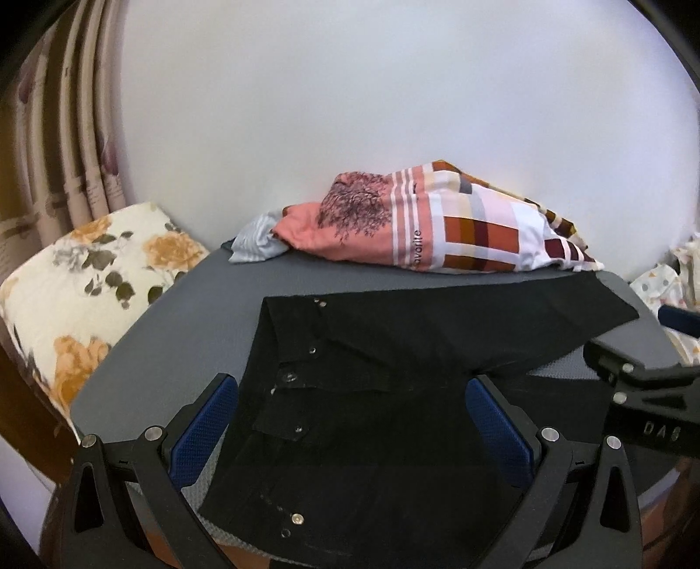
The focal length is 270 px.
Between the spot at column 495, row 495 and the grey round table at column 175, row 340, the one closer to the camera is the spot at column 495, row 495.
The distance between the camera and the spot at column 180, row 361 comes out to 34.3 cm.
By my estimate, the spot at column 317, row 507 is 17.3 cm from the camera.
Seen from the camera, the spot at column 298, row 342 lies at a depth of 35.4 cm.
How much farther the spot at column 369, row 67 is than the spot at column 302, row 324 from the camera: 7.2 cm.
Measured from the camera, the spot at column 355, row 272 is 53.8 cm away.
As the crow flies, the grey round table at column 175, row 340 to the spot at column 369, row 67 is 69.9 cm.
